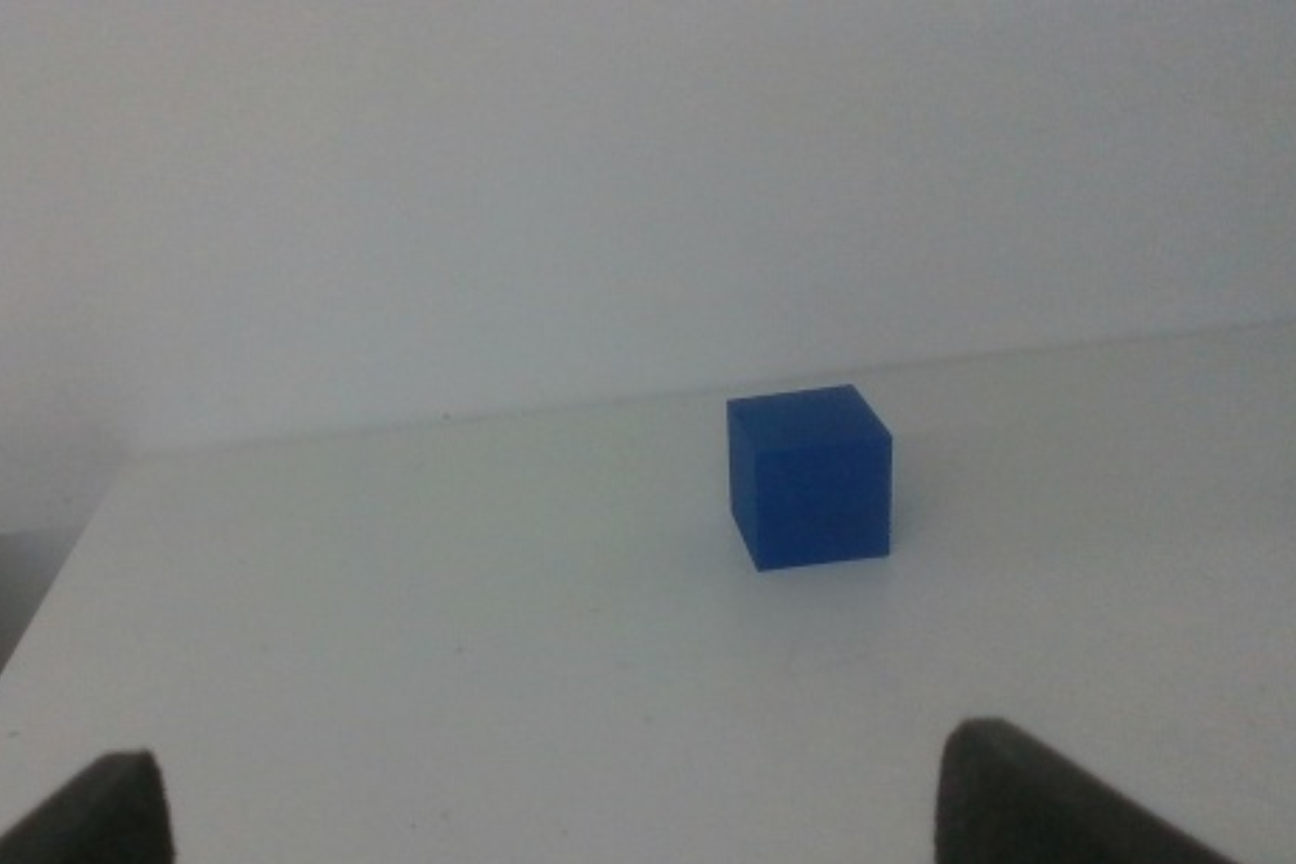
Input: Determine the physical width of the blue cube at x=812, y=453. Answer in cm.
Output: 6.3cm
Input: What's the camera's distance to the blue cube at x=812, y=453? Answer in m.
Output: 0.460m
